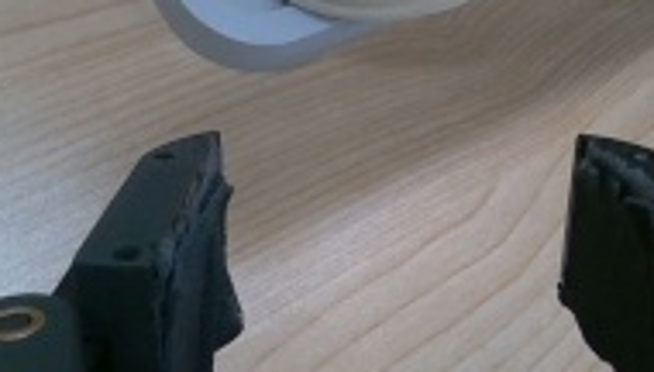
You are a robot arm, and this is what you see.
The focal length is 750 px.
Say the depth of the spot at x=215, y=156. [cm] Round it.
10 centimeters
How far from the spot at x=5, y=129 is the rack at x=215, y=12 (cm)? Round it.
5 centimeters
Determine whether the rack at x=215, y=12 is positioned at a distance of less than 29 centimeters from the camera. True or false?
True
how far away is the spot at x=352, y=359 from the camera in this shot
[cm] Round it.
16 centimeters
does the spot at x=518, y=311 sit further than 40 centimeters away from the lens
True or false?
False
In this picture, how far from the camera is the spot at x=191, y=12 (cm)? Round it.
17 centimeters
